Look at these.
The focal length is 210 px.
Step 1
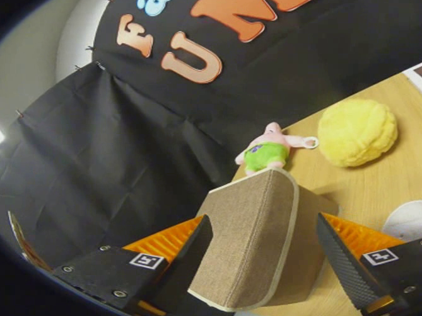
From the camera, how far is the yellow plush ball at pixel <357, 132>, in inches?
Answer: ~10.2 inches
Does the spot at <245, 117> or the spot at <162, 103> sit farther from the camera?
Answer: The spot at <162, 103>
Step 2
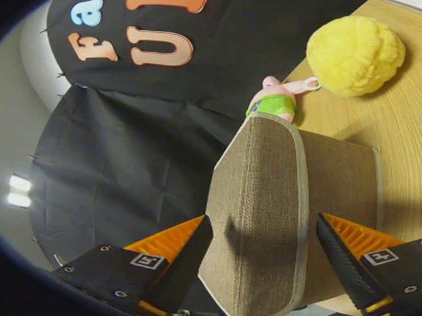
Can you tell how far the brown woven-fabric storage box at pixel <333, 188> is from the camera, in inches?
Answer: ~6.3 inches
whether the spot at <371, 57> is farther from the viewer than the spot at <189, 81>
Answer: No
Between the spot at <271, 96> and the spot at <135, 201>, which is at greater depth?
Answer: The spot at <135, 201>
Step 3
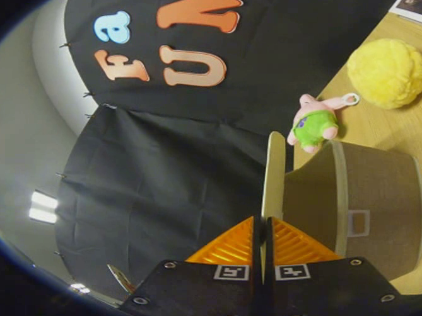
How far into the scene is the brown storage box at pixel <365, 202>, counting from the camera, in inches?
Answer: ~6.0 inches
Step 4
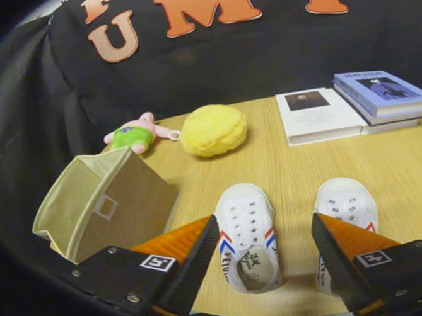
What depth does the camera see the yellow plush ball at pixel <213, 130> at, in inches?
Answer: ~16.4 inches
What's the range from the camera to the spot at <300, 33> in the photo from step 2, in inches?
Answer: ~20.0 inches
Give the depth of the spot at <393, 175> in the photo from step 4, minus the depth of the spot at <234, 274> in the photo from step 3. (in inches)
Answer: 6.8 inches
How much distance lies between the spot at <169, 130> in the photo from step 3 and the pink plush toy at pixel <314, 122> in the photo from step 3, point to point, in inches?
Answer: ~32.8 inches
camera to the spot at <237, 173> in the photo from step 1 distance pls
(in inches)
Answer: ~32.0 inches
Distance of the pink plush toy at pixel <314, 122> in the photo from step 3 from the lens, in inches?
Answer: ~17.7 inches
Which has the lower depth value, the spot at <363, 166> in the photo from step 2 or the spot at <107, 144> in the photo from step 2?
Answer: The spot at <363, 166> in the photo from step 2
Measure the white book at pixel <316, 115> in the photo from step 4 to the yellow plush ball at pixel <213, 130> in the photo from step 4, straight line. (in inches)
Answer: ~9.8 inches
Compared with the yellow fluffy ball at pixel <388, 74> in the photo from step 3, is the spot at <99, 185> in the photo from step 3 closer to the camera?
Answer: No
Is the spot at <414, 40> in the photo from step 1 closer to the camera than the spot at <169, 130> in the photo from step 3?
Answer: Yes
